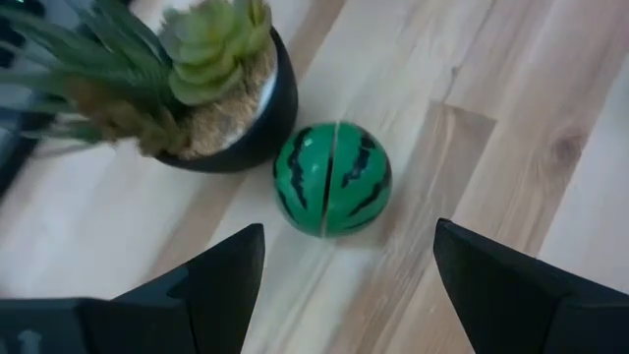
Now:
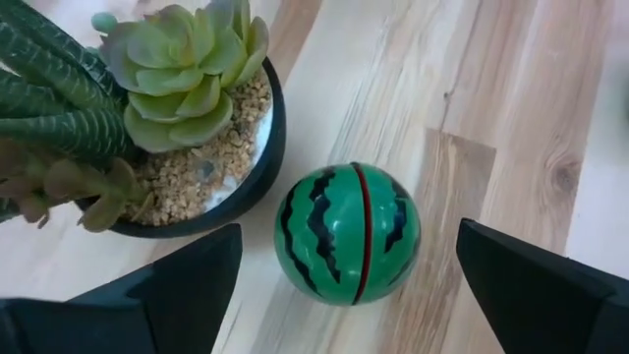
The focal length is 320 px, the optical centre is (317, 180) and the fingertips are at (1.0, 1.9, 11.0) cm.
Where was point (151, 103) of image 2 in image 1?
[189, 70]
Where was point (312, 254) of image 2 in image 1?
[288, 185]
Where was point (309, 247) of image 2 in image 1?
[286, 180]
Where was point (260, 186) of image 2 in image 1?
[266, 138]
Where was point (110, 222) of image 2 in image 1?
[155, 152]
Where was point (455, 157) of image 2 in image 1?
[453, 126]
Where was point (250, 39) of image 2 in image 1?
[259, 20]
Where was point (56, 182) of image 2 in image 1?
[121, 117]
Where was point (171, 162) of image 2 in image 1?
[202, 115]
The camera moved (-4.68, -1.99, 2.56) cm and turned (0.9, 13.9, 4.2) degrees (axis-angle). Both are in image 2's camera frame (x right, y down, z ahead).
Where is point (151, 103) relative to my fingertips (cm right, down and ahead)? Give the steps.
Same point in image 1: (189, 70)
Lens distortion: small
Corrected for the turn = (189, 70) rotated by (-0.9, -13.9, -4.2) degrees = (79, 74)
Shift in x = 79 - 151 = -72 px
Pixels from centre = 79 - 317 = -238 px
Depth = (focal length × move right - pixels from centre × move ahead) / shift = (320 × (-4.68) - (-238) × 2.56) / (-72) = (-1497.6 - (-609.28)) / (-72) = -888.32 / (-72) = 12.3 cm
Right of the camera = (x - centre x) × depth / focal length = (151 - 317) × 12.3 / 320 = -6.4 cm
Down from the camera = (y - centre y) × depth / focal length = (103 - 180) × 12.3 / 320 = -3.0 cm
From the fingertips = (right, down, depth) - fingertips = (-6.4, -3.0, 12.3) - (1.0, 1.9, 11.0) = (-7.4, -4.9, 1.3) cm
If I closed now, would that point be between the fingertips? no
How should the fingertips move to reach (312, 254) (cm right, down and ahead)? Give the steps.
Same point in image 1: (288, 185)
Lens distortion: small
Corrected for the turn = (288, 185) rotated by (-0.9, -13.9, -4.2) degrees = (207, 196)
Shift in x = 207 - 312 = -105 px
Pixels from centre = 207 - 317 = -110 px
Depth = (focal length × move right - pixels from centre × move ahead) / shift = (320 × (-4.68) - (-110) × 2.56) / (-105) = (-1497.6 - (-281.6)) / (-105) = -1216 / (-105) = 11.6 cm
Right of the camera = (x - centre x) × depth / focal length = (312 - 317) × 11.6 / 320 = -0.2 cm
Down from the camera = (y - centre y) × depth / focal length = (254 - 180) × 11.6 / 320 = 2.7 cm
From the fingertips = (right, down, depth) - fingertips = (-0.2, 2.7, 11.6) - (1.0, 1.9, 11.0) = (-1.2, 0.8, 0.6) cm
If I closed now, would that point be between the fingertips? yes
